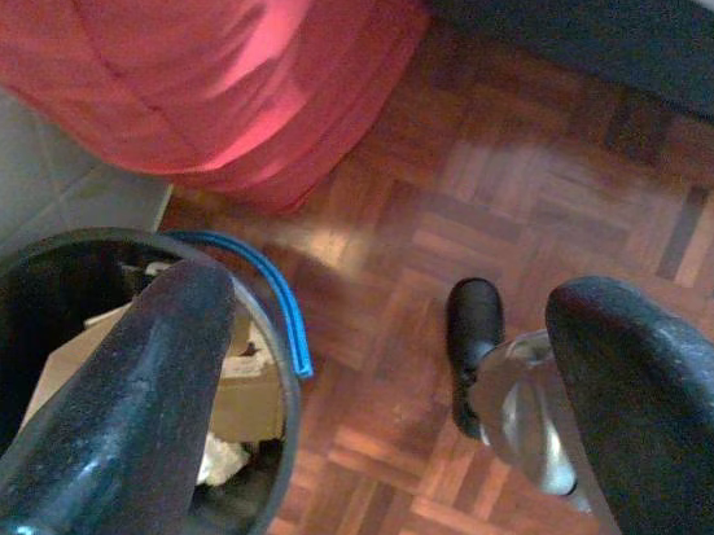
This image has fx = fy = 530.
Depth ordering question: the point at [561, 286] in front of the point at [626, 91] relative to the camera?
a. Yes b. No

a.

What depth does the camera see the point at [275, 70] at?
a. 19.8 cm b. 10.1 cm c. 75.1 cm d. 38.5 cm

d.

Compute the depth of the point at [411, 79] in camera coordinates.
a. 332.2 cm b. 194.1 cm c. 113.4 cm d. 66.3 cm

d.

